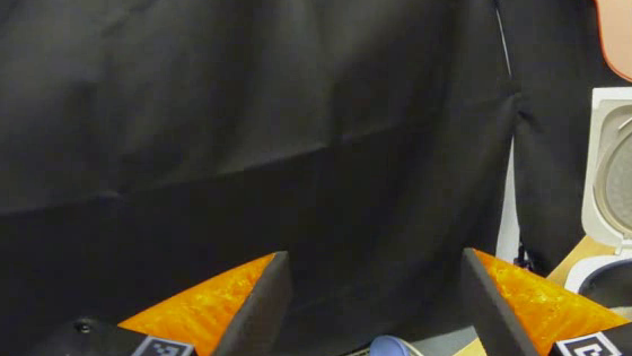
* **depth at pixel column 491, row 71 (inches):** 35.3
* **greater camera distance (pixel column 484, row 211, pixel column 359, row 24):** pixel column 484, row 211
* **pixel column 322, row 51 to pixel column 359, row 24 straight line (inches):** 4.3
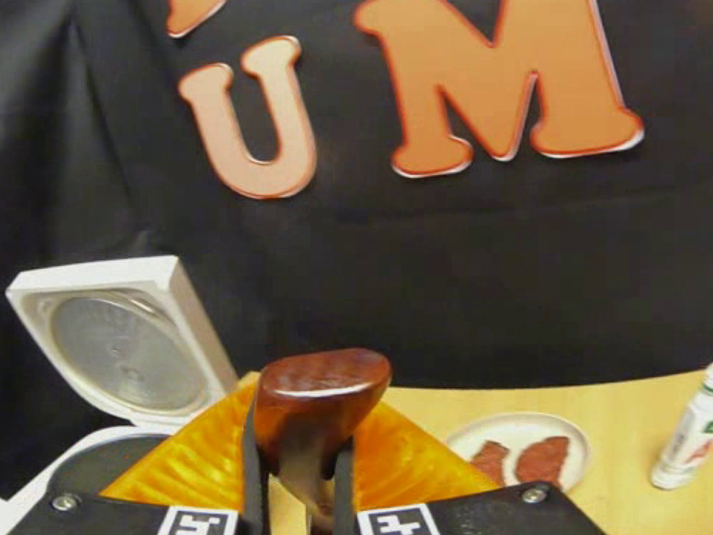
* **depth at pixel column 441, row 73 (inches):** 23.7
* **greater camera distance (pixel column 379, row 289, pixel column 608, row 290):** pixel column 379, row 289
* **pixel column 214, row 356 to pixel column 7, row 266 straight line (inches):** 31.7
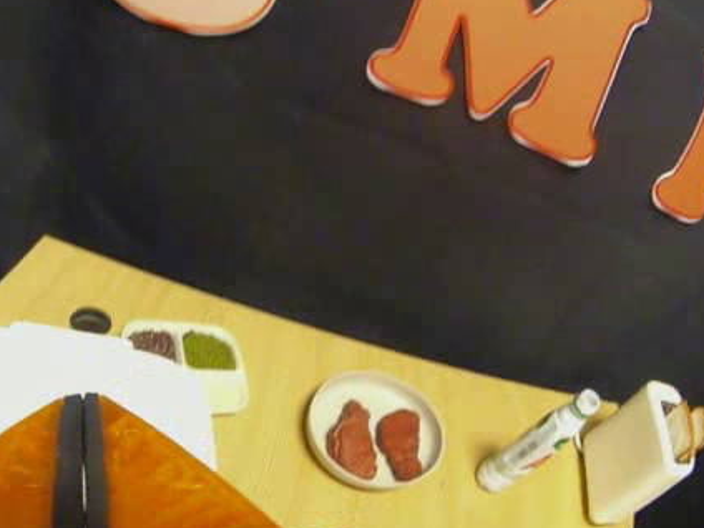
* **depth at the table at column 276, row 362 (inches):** 28.8
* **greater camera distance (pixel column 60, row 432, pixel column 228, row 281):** pixel column 228, row 281
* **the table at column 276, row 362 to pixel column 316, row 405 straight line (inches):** 3.8
